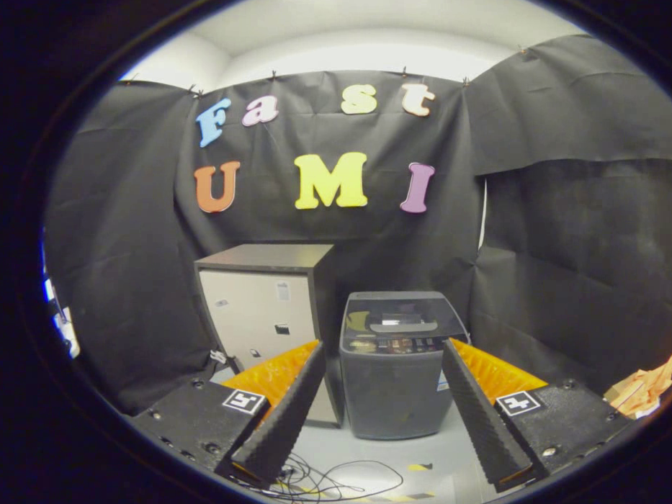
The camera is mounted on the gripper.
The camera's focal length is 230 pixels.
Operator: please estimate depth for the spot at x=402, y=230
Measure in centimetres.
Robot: 102.2 centimetres
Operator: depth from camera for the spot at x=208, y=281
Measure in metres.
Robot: 0.511 metres
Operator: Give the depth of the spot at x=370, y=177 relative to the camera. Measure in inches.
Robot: 39.0 inches
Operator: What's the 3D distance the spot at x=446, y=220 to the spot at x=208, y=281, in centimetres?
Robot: 98.4 centimetres
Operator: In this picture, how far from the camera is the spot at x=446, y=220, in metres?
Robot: 0.980 metres
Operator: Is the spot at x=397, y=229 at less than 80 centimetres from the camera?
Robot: Nope
